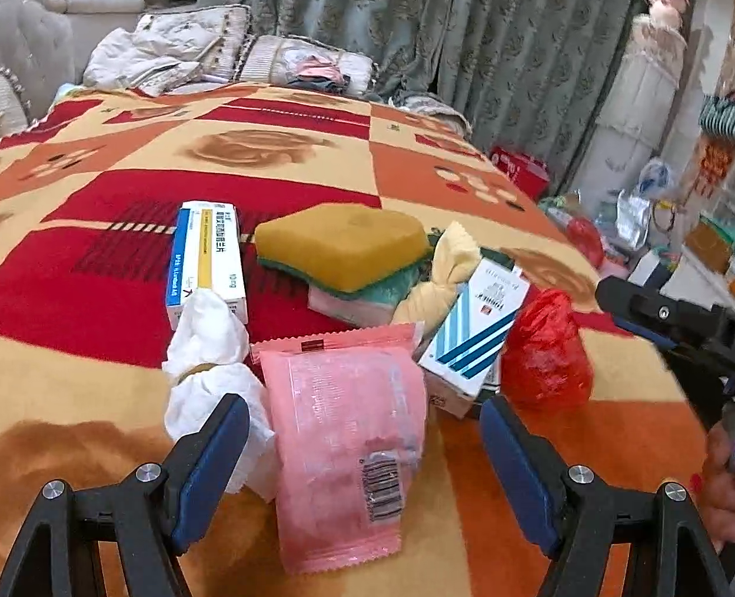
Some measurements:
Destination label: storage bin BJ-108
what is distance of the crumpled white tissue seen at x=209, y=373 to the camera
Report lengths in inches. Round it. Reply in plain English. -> The depth at the crumpled white tissue seen at x=209, y=373 is 5 inches.
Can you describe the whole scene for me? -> A gripper is reaching over a bed with a red, orange and cream patterned cover, where a pink packet, small boxes, a sponge and some bundled items are grouped together. Pillows and patterned curtains are at the back, and assorted clutter is on the right. Part of another dark device and a hand can be seen at the right edge.
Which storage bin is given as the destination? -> Bin BJ-108
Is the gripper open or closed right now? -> The gripper is open, with its two fingers spread apart.
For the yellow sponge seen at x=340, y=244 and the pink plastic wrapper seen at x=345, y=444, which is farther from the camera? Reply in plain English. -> Between the yellow sponge seen at x=340, y=244 and the pink plastic wrapper seen at x=345, y=444, the greater distance from the camera belongs to the yellow sponge.
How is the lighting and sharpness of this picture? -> The scene is lit well enough to see clearly, though the picture looks a little soft and grainy.
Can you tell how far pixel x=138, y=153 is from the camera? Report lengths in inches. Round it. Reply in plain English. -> The distance between the lens and pixel x=138, y=153 is 14 inches.
